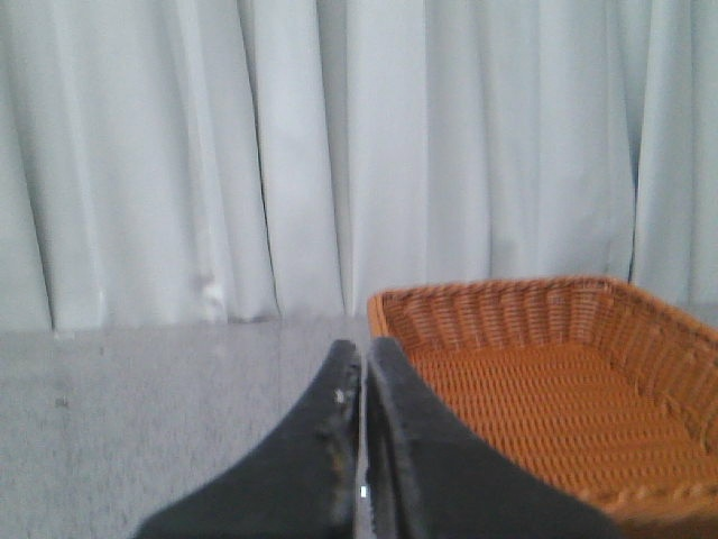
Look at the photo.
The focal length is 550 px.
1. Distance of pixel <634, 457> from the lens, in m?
Estimated at 0.34m.
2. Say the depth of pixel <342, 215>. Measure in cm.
Close to 68cm.
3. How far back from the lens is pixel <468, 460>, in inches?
3in or so.
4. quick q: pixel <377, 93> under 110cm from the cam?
Yes.
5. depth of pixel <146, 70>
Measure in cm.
63cm from the camera.
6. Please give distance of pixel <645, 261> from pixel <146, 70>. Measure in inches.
I'd say 25in.
